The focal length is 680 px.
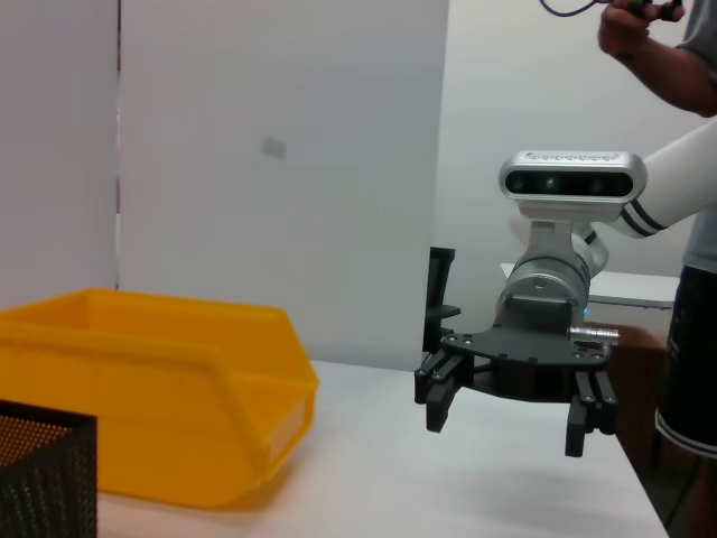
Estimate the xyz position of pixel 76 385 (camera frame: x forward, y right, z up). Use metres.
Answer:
(0.461, -0.184, -0.076)

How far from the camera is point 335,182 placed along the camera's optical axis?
0.82 metres

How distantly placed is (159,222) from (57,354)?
0.41 meters

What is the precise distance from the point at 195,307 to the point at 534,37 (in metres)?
2.33

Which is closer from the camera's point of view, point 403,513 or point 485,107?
point 403,513

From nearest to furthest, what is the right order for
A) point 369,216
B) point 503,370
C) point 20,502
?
1. point 20,502
2. point 503,370
3. point 369,216

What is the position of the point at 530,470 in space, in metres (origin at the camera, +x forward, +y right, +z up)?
(0.562, 0.147, -0.162)

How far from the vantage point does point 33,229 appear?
2.288ft

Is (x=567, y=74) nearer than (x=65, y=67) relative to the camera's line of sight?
No

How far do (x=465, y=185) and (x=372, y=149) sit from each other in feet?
6.26

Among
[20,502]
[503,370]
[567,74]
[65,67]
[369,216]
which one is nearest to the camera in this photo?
[20,502]

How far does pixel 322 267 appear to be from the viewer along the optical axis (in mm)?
842

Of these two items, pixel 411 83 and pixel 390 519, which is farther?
pixel 411 83

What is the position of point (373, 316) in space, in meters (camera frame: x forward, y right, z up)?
(0.845, 0.028, -0.055)

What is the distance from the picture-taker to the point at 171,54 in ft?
2.70

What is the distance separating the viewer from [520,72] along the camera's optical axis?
2575 mm

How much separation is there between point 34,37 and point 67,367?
38.2 cm

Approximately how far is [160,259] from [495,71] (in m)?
2.04

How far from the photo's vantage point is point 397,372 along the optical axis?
2.645ft

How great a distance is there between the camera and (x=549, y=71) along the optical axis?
256.0 cm

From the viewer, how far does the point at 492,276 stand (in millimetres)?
2703

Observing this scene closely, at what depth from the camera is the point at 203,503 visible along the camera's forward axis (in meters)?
0.46

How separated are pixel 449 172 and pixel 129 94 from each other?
1956 mm
